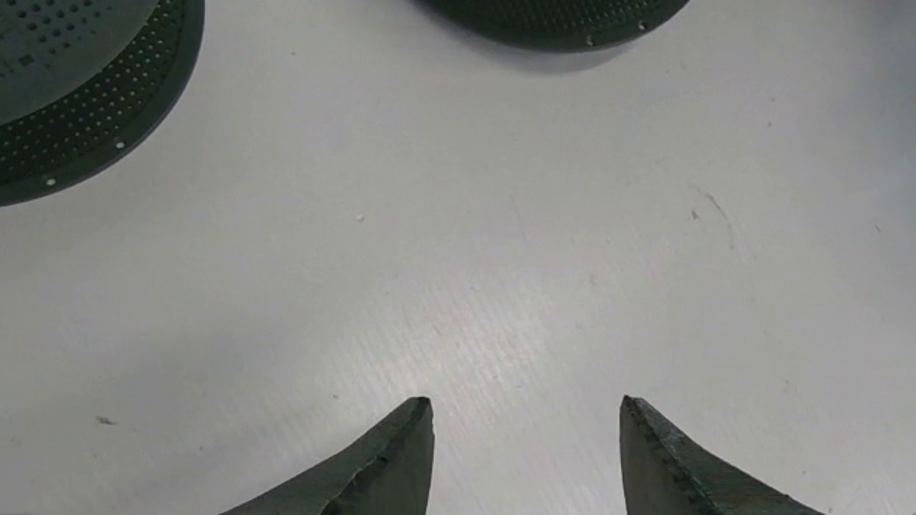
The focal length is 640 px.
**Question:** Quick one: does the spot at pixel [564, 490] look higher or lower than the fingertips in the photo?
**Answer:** The spot at pixel [564, 490] is lower in the photo.

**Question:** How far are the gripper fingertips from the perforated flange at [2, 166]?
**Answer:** It measures 24.4 centimetres.

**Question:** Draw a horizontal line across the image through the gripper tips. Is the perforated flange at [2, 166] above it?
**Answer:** Yes.

